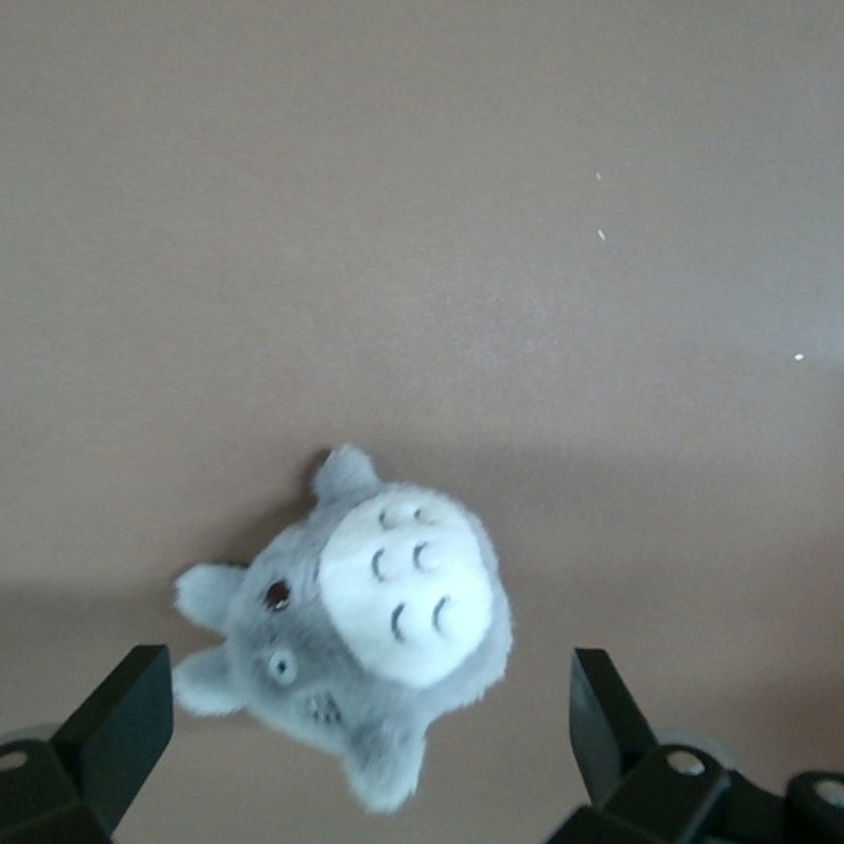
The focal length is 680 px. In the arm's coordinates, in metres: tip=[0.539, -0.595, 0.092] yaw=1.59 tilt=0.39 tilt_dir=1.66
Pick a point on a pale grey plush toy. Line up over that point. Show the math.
Pale grey plush toy: pixel (363, 628)
Spot straight below the gripper: (348, 659)
Error right in the image ~ 0.004 m
Error up in the image ~ 0.008 m
Image right, in the arm's axes = (cos(yaw), sin(yaw)) = (cos(1.59), sin(1.59)) = (-0.019, 1.000)
Image up, in the arm's axes = (-sin(yaw), cos(yaw)) = (-1.000, -0.019)
Move = error right * image right + error up * image up = 0.004 * (-0.019, 1.000) + 0.008 * (-1.000, -0.019) = (-0.008, 0.004) m
New position = tip + move = (0.539, -0.595) + (-0.008, 0.004) = (0.531, -0.591) m
Length of the move = sqrt((-0.008)**2 + 0.004**2) = 0.009 m
Lined up before moving (within 0.02 m)? 0.009 < 0.02, so yes
